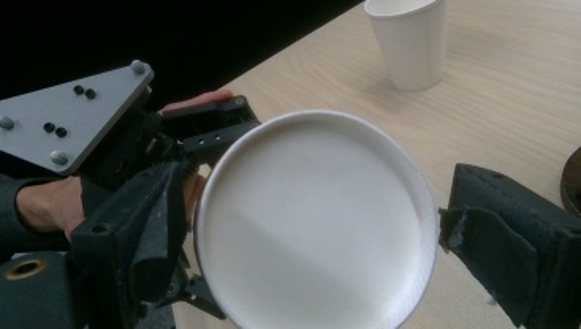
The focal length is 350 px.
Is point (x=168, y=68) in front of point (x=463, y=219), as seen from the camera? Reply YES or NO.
NO
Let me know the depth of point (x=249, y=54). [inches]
24.2
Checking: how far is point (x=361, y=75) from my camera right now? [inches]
16.4
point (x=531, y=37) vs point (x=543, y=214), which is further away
point (x=531, y=37)
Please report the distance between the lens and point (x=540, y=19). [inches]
14.4
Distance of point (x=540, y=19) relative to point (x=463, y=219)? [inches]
15.5
